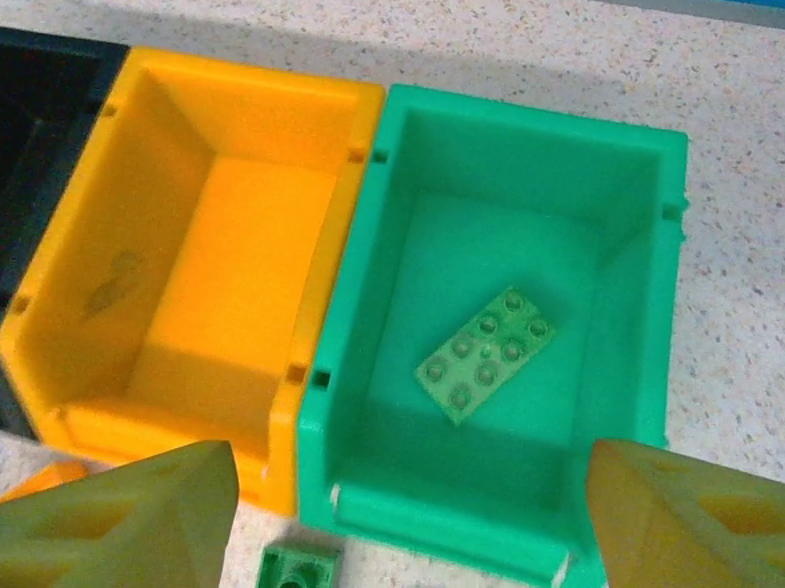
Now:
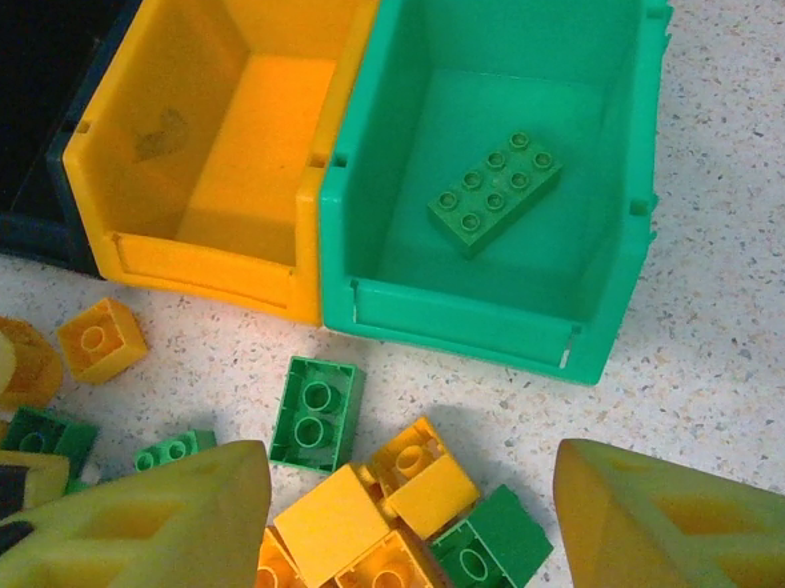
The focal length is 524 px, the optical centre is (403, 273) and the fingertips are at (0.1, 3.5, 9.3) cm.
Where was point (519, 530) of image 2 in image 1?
out of view
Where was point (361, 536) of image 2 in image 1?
out of view
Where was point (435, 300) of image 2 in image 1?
[422, 516]
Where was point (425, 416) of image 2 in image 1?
out of view
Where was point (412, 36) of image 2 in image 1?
[400, 188]
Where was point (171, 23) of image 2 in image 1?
[122, 162]
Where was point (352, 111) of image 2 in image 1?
[335, 313]
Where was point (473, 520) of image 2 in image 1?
out of view
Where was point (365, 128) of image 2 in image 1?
[350, 336]
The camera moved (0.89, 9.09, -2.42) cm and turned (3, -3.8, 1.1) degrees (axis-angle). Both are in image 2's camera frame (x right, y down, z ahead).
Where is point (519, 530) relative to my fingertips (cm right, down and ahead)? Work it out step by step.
Match in image 1: out of view, so can't triangulate
Estimated depth ≈ 20.9 cm
Right of the camera ≈ 4.7 cm
Down from the camera ≈ 10.4 cm
Offset = (right, down, depth) − fingertips = (4.7, 10.4, 20.9) − (0.1, 3.5, 9.3) = (4.6, 6.9, 11.6) cm
If I closed now, would that point be between the fingertips? no
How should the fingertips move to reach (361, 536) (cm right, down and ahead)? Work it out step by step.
Match in image 1: out of view, so can't triangulate
Estimated depth ≈ 20.4 cm
Right of the camera = (x − centre x) × depth ÷ focal length = (361 − 403) × 20.4 ÷ 524 = -1.6 cm
Down from the camera = (y − centre y) × depth ÷ focal length = (536 − 273) × 20.4 ÷ 524 = 10.2 cm
Offset = (right, down, depth) − fingertips = (-1.6, 10.2, 20.4) − (0.1, 3.5, 9.3) = (-1.7, 6.7, 11.1) cm
If I closed now, would that point be between the fingertips? no
